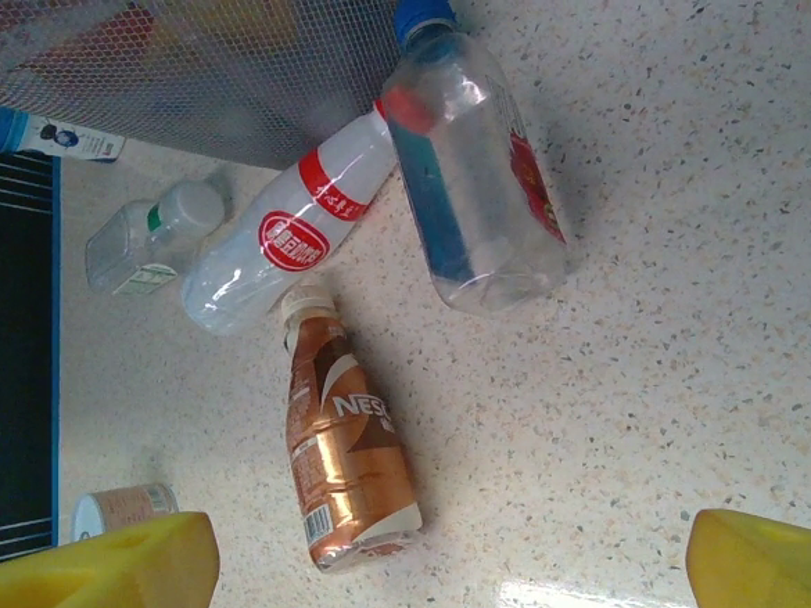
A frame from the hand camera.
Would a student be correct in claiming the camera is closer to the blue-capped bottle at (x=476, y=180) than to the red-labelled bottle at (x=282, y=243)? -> yes
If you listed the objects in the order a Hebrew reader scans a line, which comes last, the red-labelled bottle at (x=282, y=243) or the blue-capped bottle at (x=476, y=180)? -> the red-labelled bottle
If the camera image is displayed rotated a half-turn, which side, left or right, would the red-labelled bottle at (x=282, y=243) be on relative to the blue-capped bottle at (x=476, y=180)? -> right
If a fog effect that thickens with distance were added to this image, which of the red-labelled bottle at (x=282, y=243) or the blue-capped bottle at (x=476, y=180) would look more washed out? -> the red-labelled bottle
